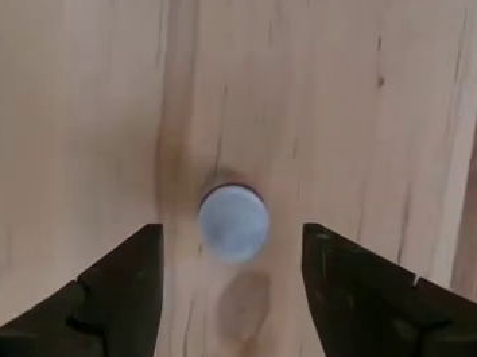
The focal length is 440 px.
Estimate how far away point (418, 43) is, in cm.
13.2
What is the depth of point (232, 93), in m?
0.138
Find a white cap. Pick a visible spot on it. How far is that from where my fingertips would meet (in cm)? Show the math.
Where the fingertips would meet: pixel (237, 240), depth ~ 10.9 cm
White cap: pixel (235, 216), depth ~ 10.6 cm
Ahead = object depth - fingertip depth = 10.6 - 10.9 = -0.3 cm
Right of the fingertips ~ -0.1 cm
Down from the fingertips ~ -0.6 cm
Straight-line distance = sqrt(ahead**2 + right**2 + down**2) = sqrt((-0.3)**2 + (-0.1)**2 + (-0.6)**2) = 0.7 cm
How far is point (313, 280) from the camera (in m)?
0.096
